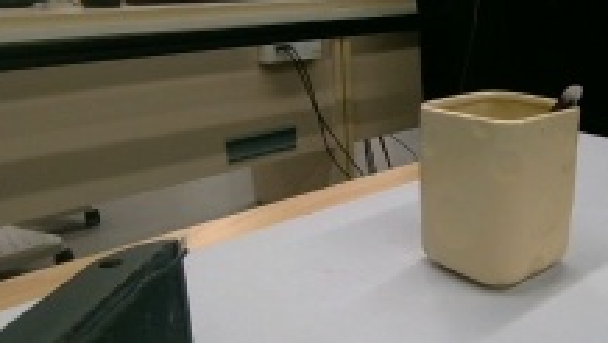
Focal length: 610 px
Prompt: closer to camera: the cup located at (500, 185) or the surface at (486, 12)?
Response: The cup located at (500, 185)

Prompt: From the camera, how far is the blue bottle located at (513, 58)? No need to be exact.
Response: Not visible

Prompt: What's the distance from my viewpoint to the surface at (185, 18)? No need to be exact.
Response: About 1.3 m

